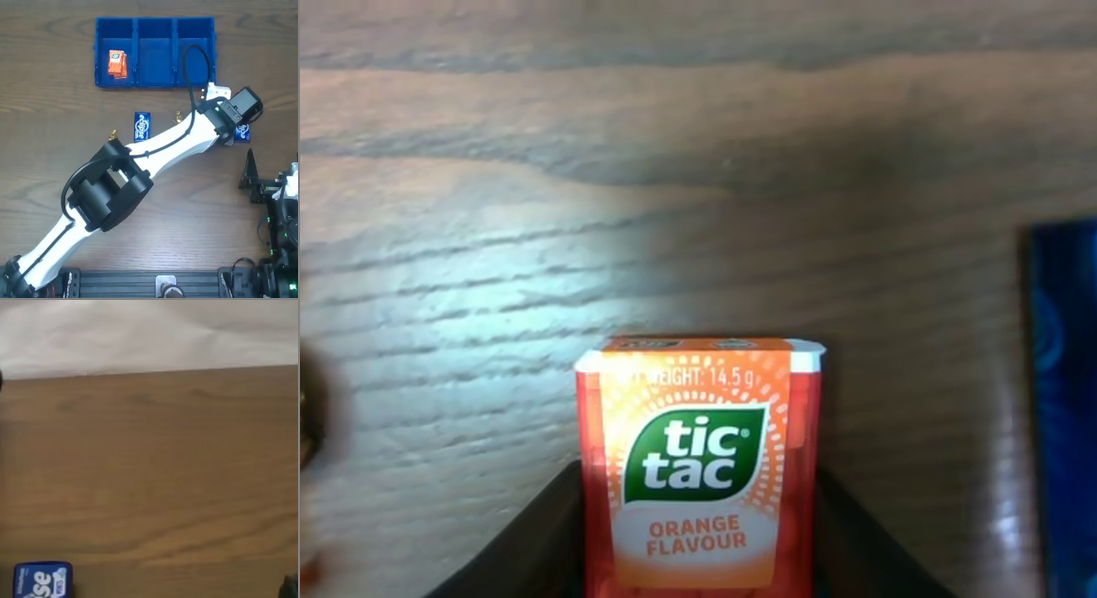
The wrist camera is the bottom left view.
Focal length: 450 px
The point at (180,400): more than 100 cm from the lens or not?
No
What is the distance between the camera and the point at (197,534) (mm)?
364 mm
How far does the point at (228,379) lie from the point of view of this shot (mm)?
624 mm
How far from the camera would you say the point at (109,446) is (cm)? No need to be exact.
47 cm
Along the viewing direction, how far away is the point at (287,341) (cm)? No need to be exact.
65 cm
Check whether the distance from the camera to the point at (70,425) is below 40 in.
Yes
